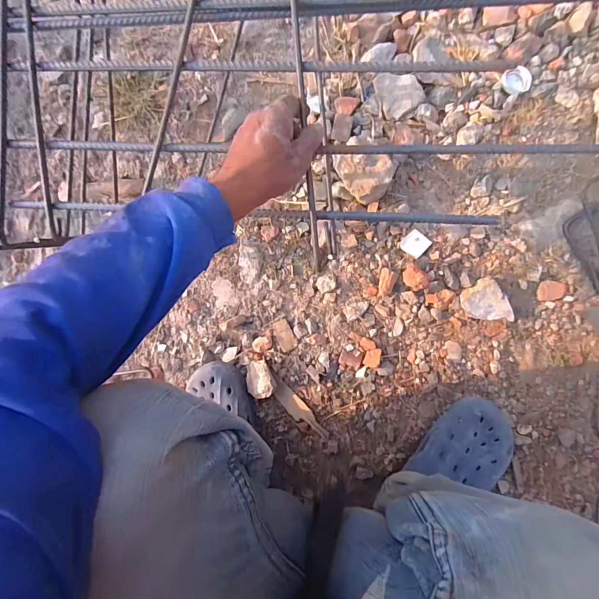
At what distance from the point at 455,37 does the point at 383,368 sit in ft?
1.676

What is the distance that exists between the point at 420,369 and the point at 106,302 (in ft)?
1.506

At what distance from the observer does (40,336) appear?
0.617 feet

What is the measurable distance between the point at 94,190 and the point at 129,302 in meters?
0.488

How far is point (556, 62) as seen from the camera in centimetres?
47.7

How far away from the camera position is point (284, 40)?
1.772ft

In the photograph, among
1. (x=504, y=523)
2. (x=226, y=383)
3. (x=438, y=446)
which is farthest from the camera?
(x=226, y=383)

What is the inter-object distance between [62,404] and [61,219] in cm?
48.3

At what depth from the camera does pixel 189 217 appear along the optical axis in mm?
263

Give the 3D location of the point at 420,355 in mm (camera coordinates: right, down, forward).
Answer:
(191, 88, 542)

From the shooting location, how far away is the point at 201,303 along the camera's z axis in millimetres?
590

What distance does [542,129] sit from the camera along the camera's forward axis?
489mm

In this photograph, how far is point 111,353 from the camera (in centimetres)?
22.5

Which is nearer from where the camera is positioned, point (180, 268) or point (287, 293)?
point (180, 268)

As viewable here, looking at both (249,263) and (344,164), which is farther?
(249,263)

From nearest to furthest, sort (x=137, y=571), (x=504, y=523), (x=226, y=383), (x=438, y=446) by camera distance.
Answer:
1. (x=137, y=571)
2. (x=504, y=523)
3. (x=438, y=446)
4. (x=226, y=383)

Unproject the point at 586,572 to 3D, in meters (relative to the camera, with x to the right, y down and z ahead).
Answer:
(0.137, 0.130, 0.166)

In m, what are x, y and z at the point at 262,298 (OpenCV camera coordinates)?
(-0.061, -0.003, 0.579)

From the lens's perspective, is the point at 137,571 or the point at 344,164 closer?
the point at 137,571

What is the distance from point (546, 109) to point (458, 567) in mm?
589

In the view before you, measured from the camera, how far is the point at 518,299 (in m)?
0.519

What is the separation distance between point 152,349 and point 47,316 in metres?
0.449

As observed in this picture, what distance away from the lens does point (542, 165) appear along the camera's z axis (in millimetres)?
492
